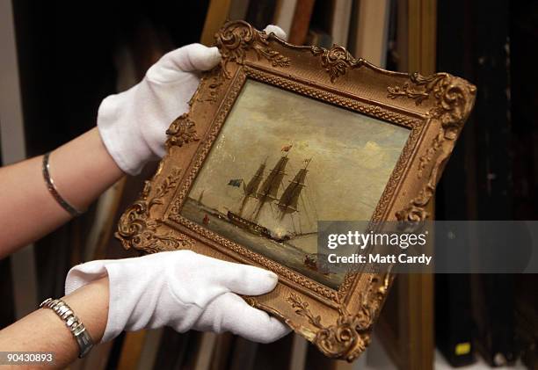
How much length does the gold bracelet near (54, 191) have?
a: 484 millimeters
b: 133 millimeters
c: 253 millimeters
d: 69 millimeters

d

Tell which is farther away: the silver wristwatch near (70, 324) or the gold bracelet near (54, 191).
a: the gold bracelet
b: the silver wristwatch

a

